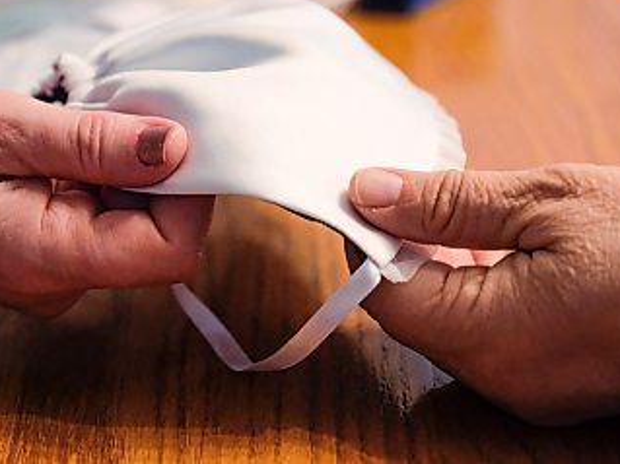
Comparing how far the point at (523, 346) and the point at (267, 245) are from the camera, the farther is the point at (267, 245).
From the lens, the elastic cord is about 56.8 centimeters away.
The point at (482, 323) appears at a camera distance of 55.3 centimeters.
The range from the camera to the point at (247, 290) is 63.6 centimeters.
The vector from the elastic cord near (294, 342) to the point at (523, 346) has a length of 6.8 centimeters.
